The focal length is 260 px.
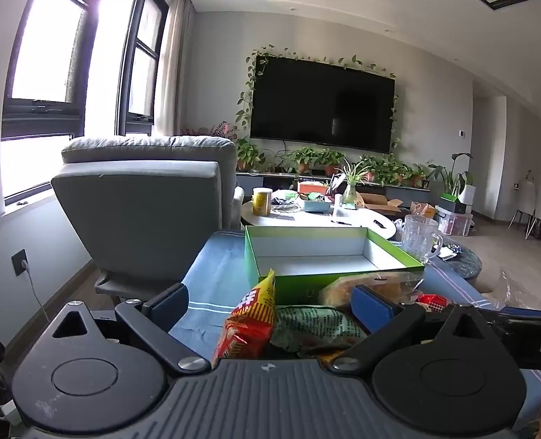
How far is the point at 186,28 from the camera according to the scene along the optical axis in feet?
6.739

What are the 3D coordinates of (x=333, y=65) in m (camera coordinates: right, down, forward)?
(0.680, -1.647, 2.424)

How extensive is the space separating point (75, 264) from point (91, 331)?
1.437 meters

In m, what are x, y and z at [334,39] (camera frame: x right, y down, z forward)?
(0.713, -1.996, 2.369)

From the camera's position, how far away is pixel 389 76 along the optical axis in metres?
2.497

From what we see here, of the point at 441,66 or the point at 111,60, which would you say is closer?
the point at 111,60

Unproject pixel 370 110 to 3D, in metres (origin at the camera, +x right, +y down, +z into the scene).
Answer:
(1.098, -1.202, 2.590)

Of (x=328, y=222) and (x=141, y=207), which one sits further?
(x=328, y=222)

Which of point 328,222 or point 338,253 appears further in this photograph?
point 328,222

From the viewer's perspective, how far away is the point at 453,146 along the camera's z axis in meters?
2.793

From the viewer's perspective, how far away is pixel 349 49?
7.897 feet

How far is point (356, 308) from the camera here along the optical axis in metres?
0.133

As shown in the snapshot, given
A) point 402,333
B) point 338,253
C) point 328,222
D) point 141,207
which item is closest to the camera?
point 402,333

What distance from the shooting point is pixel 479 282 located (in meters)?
1.500

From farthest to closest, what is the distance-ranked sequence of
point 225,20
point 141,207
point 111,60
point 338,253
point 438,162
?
1. point 438,162
2. point 225,20
3. point 111,60
4. point 141,207
5. point 338,253

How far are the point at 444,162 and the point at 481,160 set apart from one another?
114.3 centimetres

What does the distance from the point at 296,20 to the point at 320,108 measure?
108.9cm

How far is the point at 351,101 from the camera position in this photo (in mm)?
2549

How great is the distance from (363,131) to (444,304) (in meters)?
2.732

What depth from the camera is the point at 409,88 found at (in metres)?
2.556

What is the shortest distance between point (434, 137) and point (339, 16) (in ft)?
6.085

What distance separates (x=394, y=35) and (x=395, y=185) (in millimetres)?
1857

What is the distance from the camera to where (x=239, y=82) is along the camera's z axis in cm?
244.2
